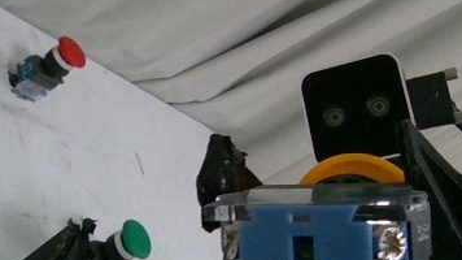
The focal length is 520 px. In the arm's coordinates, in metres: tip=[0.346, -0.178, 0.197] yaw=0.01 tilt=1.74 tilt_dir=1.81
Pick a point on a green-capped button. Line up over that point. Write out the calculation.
Green-capped button: pixel (134, 238)
Spot straight below the gripper: (248, 256)
Gap right in the image ≈ 0.079 m (measured in the arm's xy plane; from this camera angle, the point appears left of the landing spot)
Gap up in the image ≈ 0.330 m
Image right, in the arm's axes = (cos(yaw), sin(yaw)) = (cos(0.01), sin(0.01)) = (1.000, 0.010)
Image up, in the arm's axes = (-sin(yaw), cos(yaw)) = (-0.010, 1.000)
Move = gap right × image right + gap up × image up = 0.079 × (1.000, 0.010) + 0.330 × (-0.010, 1.000) = (0.076, 0.331) m
Goal = tip + move = (0.346, -0.178) + (0.076, 0.331) = (0.422, 0.153) m
Distance to move = √(0.076² + 0.331²) = 0.340 m
Lined up before moving (within 0.02 m)? 0.340 ≥ 0.02, so no
